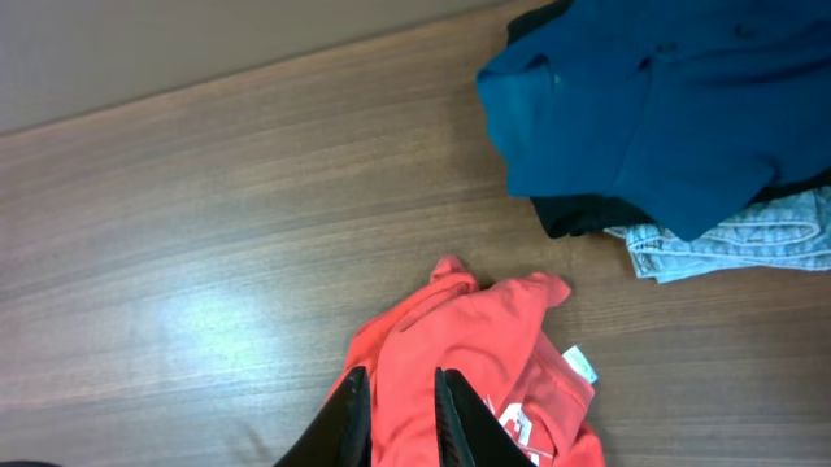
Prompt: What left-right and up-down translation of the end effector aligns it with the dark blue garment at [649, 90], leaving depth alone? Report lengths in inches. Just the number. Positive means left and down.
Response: -7.3, -1.5

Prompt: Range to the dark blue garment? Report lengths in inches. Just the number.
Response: 12.9

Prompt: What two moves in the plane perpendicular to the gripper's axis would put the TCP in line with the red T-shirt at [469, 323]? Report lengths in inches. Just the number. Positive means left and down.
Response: -1.7, 5.1

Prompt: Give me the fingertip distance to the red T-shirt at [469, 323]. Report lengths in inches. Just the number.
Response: 9.5

